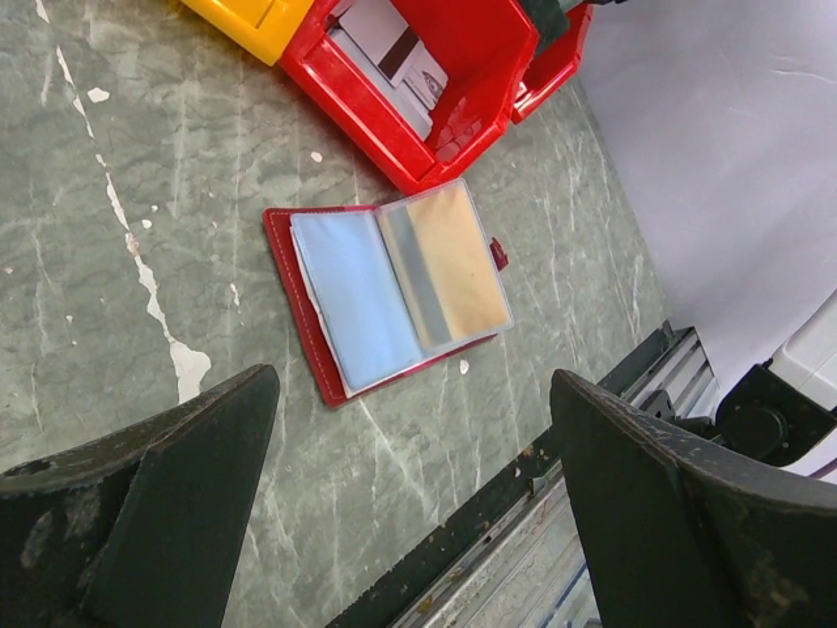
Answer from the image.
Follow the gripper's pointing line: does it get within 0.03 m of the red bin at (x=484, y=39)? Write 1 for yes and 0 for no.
0

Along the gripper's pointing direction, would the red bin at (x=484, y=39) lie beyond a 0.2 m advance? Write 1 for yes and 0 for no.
1

